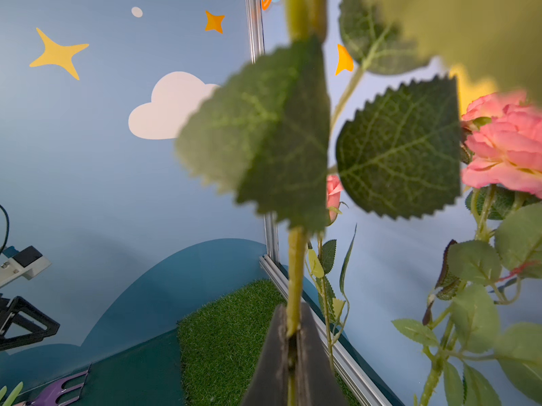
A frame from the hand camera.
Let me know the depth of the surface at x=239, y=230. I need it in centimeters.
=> Roughly 77.5 centimeters.
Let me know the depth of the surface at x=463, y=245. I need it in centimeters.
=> Roughly 13.9 centimeters.
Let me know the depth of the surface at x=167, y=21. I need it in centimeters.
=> Roughly 57.4 centimeters.
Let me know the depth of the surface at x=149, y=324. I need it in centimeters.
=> Roughly 69.5 centimeters.
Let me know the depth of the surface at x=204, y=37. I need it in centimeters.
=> Roughly 61.7 centimeters.
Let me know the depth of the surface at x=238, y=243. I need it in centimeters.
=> Roughly 77.8 centimeters.
